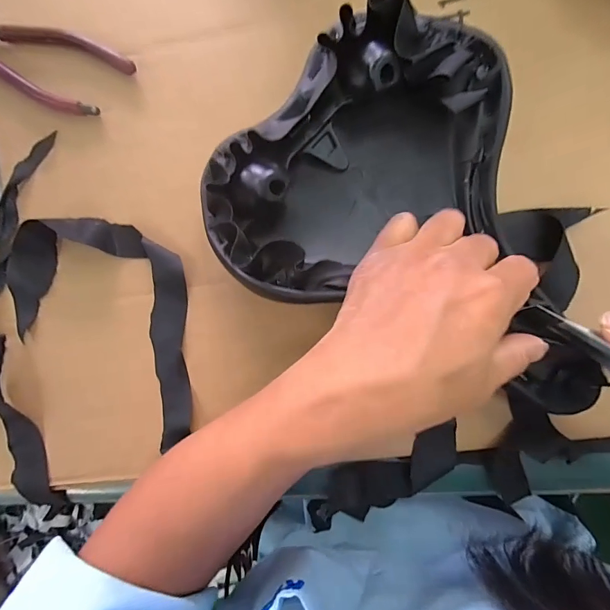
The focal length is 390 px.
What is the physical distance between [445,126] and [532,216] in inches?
3.31

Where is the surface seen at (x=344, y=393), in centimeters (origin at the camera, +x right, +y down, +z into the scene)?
(1.5, 3.5, 15.1)

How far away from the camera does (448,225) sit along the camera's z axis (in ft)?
0.643

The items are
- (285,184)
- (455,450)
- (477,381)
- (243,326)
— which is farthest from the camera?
(243,326)

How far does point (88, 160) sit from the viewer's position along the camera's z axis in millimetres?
269

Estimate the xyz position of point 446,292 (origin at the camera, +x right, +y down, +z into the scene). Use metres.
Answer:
(0.058, -0.005, 0.162)

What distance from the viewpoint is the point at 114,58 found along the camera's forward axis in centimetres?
26.1

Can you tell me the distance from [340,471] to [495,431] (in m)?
0.104

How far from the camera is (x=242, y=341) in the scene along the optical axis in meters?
0.290

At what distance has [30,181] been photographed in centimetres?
27.0

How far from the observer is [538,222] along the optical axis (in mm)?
245

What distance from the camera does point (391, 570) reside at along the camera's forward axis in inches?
9.85

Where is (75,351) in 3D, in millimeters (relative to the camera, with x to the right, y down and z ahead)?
(-177, 36, 289)

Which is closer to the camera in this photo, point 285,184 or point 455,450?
point 285,184

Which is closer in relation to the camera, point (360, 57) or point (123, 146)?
point (360, 57)

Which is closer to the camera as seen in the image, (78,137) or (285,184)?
(285,184)

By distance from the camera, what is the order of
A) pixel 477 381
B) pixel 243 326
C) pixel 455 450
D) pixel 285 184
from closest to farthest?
pixel 477 381 → pixel 285 184 → pixel 455 450 → pixel 243 326

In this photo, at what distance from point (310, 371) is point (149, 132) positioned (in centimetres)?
20.9

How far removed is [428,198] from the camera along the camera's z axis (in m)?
0.217

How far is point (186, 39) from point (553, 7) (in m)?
0.240

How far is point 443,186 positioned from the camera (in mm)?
215

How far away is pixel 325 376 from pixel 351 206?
10.9 cm

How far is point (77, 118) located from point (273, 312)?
195 millimetres
